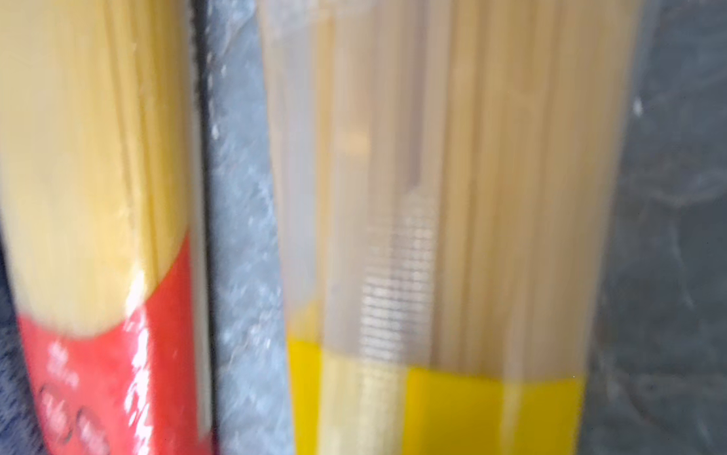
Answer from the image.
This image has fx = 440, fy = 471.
Any idea how far pixel (x=193, y=191) is from pixel (x=253, y=334)? Use centimetres. Answer: Best guess: 4.7 centimetres.
Which object lies further away from the lens, pixel (x=648, y=166) or pixel (x=14, y=185)? Answer: It would be pixel (x=14, y=185).
Find the depth of pixel (x=689, y=335). Use centimetres. Answer: I'd say 8.5 centimetres.
Depth of pixel (x=253, y=334) from the viewer? Use centimetres. Answer: That's 15.4 centimetres.
